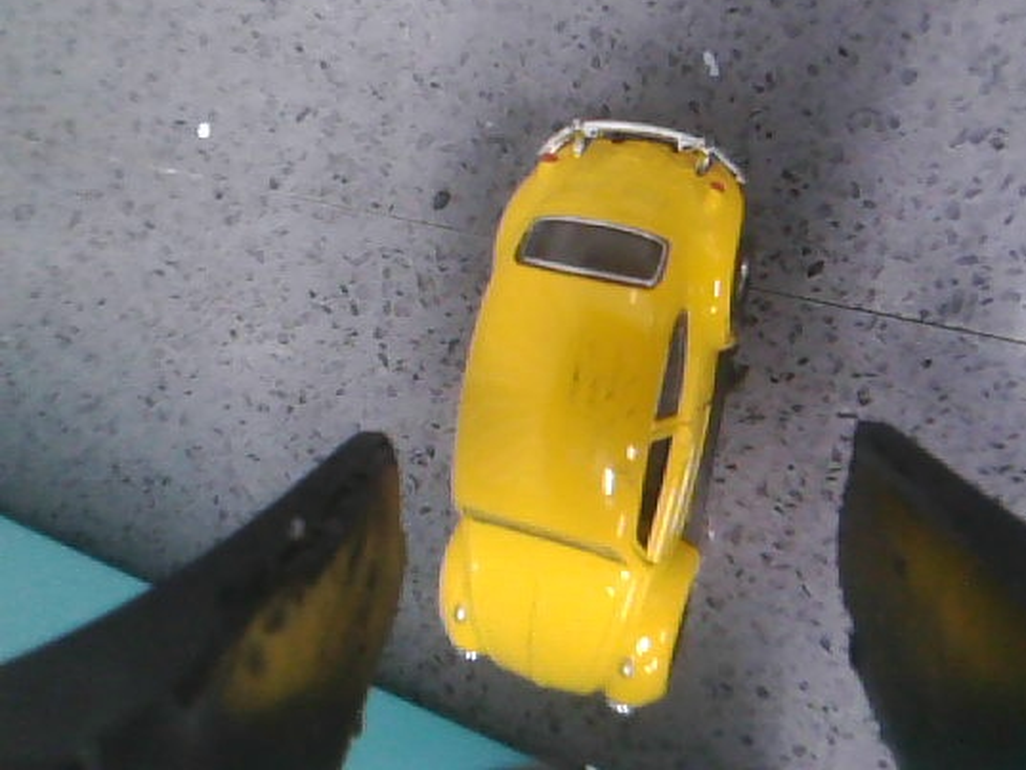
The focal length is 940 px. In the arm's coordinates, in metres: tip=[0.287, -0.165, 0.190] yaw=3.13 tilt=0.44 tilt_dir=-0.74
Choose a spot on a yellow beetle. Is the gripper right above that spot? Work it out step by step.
Yellow beetle: pixel (604, 329)
Going straight down, the gripper lands at: (697, 450)
Offset right in the picture ≈ -0.013 m
Offset up in the picture ≈ 0.022 m
Picture right, in the arm's axes = (cos(yaw), sin(yaw)) = (cos(3.13), sin(3.13)) = (-1.000, 0.012)
Picture up, in the arm's axes = (-sin(yaw), cos(yaw)) = (-0.012, -1.000)
Move = offset right × picture right + offset up × picture up = -0.013 × (-1.000, 0.012) + 0.022 × (-0.012, -1.000) = (0.013, -0.022) m
Goal = tip + move = (0.287, -0.165) + (0.013, -0.022) = (0.300, -0.187) m
Distance to move = √(0.013² + (-0.022)²) = 0.026 m
Lined up (within 0.02 m)? 0.026 ≥ 0.02, so no
